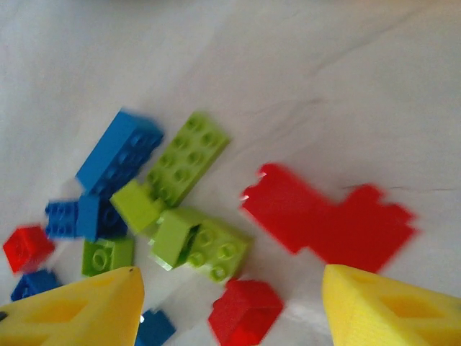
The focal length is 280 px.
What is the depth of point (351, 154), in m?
0.160
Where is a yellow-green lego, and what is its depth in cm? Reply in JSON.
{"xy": [200, 140], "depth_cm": 18.5}
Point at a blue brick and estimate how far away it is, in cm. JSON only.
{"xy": [125, 147], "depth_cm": 19.2}
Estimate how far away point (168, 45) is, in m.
0.214
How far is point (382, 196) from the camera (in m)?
0.153
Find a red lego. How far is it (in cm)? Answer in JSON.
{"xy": [248, 308], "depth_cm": 14.6}
